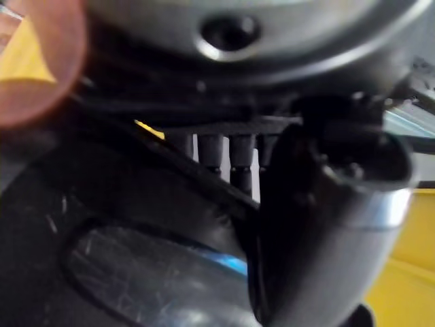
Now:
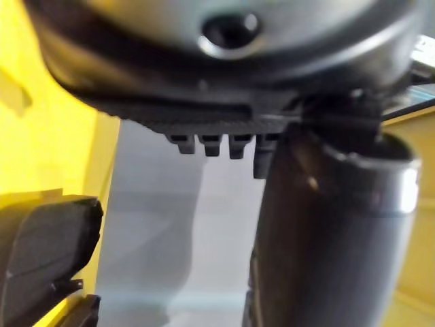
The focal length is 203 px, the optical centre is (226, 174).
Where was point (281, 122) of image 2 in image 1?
on the gripper
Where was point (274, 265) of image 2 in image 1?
on the gripper
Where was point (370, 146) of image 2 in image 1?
on the gripper
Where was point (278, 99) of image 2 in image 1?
on the gripper
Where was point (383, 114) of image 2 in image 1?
on the gripper
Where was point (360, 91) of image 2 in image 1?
on the gripper
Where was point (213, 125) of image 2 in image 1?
on the gripper
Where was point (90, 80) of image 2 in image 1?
on the gripper
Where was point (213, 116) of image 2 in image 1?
on the gripper
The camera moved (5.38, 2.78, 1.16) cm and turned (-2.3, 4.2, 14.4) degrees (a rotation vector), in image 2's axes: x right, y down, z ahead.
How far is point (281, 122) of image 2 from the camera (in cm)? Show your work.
Same point in image 1: it moves with the camera, so can't triangulate
Depth ≈ 5.8 cm
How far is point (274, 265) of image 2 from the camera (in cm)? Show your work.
Same point in image 1: it moves with the camera, so can't triangulate
Depth ≈ 6.0 cm
